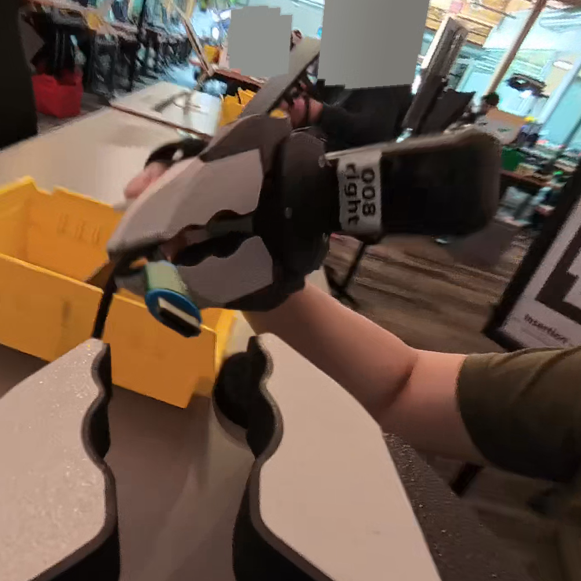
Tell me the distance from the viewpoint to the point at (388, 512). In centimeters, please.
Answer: 7.6 cm.
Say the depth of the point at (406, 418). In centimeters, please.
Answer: 45.2 cm.
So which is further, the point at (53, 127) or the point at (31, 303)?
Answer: The point at (53, 127).
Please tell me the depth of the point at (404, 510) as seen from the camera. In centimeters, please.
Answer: 7.7 cm.
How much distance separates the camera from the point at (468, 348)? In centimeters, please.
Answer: 284.2 cm.
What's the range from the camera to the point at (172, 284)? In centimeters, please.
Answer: 14.2 cm.
